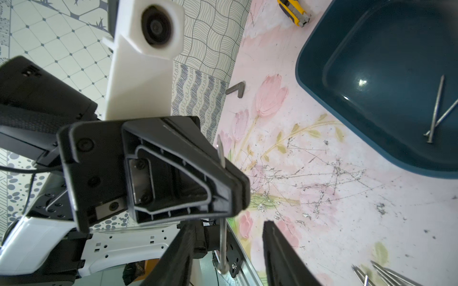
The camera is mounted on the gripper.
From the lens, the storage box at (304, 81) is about 26.9 cm away.
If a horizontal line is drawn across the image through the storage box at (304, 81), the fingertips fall below it.
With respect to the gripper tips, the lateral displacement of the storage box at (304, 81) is 12.8 cm right.
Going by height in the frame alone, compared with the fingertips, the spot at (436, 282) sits lower.
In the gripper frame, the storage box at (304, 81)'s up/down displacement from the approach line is 4.9 cm up.
